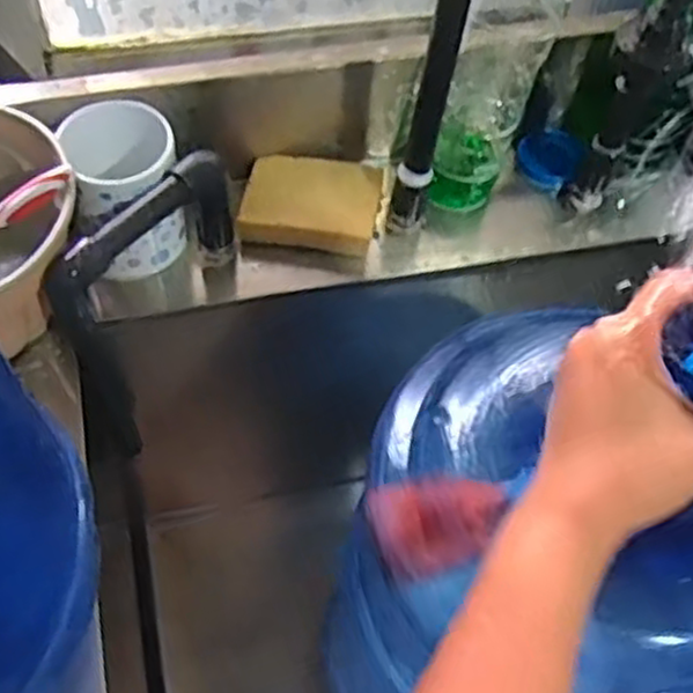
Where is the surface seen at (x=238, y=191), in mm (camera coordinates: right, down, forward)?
(-85, -121, 667)

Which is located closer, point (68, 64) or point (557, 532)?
point (557, 532)

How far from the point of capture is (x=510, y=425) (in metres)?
0.449

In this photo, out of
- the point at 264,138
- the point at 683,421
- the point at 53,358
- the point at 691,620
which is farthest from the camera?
the point at 264,138

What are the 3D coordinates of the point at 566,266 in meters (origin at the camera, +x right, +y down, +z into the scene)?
(0.179, -0.065, 0.710)

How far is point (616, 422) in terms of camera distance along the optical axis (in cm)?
35.6

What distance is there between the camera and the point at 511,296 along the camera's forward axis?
2.388 ft

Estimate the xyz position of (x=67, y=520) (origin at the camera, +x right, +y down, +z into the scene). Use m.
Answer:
(-0.144, 0.090, 0.425)

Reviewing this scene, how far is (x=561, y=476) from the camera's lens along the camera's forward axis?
364 millimetres

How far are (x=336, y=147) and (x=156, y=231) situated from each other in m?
0.164

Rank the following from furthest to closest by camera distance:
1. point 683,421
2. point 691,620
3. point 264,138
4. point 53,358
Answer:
point 264,138 → point 53,358 → point 691,620 → point 683,421

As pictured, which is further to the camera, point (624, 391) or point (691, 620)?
point (691, 620)

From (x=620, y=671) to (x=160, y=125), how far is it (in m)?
0.448

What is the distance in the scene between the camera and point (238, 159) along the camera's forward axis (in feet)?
2.201

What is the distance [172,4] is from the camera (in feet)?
2.321

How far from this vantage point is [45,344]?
1.953ft

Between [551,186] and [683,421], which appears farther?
[551,186]

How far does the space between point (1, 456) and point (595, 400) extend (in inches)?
9.93

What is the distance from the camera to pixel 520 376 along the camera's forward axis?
461 millimetres

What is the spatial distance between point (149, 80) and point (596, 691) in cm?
48.7

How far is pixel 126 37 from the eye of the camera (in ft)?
2.360

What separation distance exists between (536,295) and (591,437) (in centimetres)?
37.4

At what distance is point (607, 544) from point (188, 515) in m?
0.601
